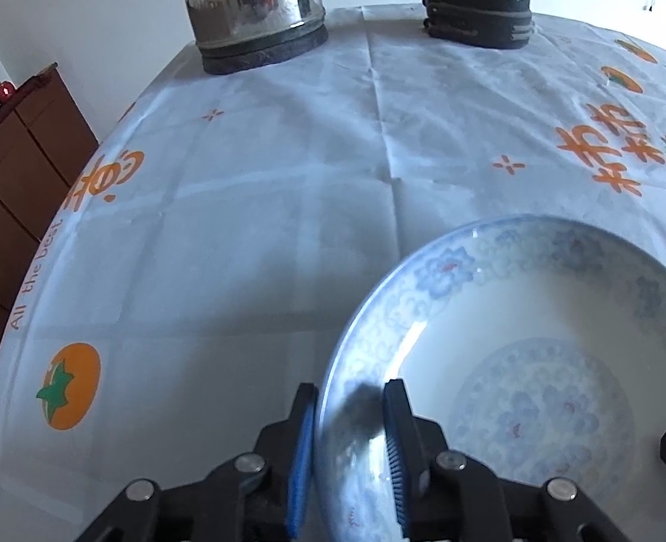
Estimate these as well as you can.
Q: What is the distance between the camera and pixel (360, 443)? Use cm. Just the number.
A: 11.0
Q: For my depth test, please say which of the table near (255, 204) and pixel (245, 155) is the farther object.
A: pixel (245, 155)
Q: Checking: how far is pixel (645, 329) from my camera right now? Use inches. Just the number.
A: 4.6
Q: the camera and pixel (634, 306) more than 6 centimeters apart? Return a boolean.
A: true
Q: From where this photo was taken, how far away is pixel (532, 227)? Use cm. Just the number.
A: 13.7
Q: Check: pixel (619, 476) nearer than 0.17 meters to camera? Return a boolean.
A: true
